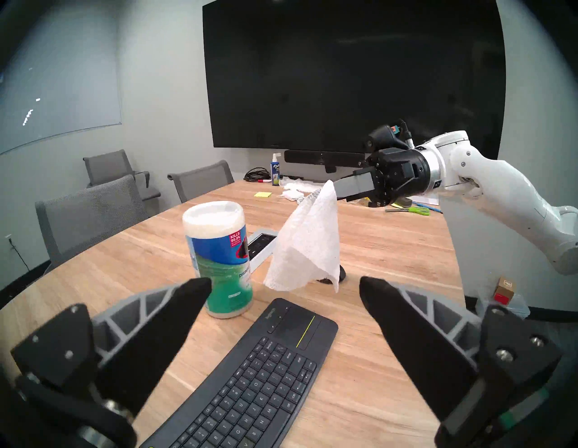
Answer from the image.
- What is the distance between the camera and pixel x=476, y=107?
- 81.3 centimeters.
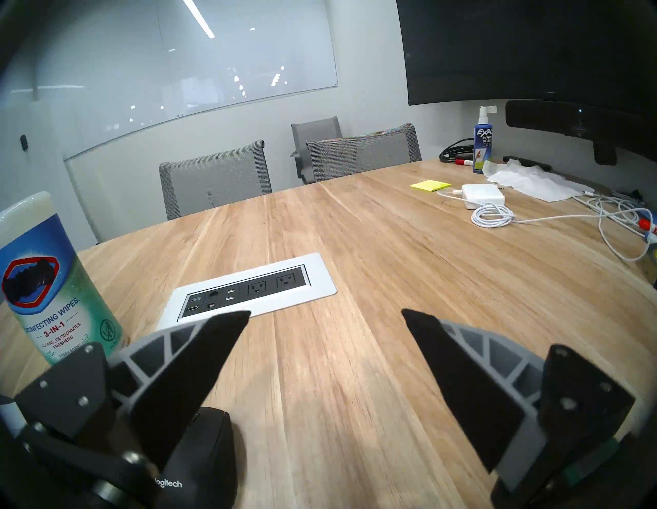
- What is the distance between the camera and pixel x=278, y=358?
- 24.5 centimeters.
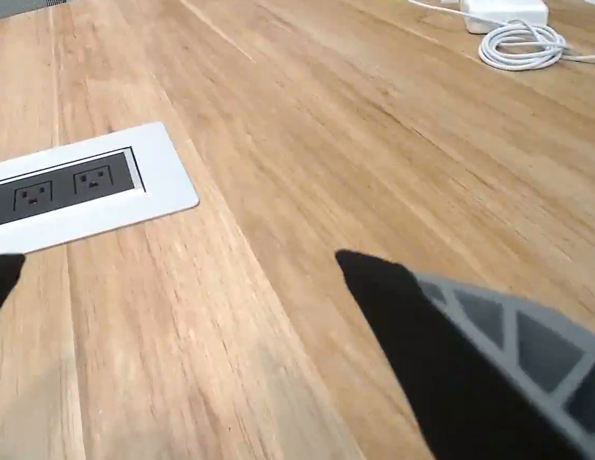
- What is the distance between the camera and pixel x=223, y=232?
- 29.9 centimeters.
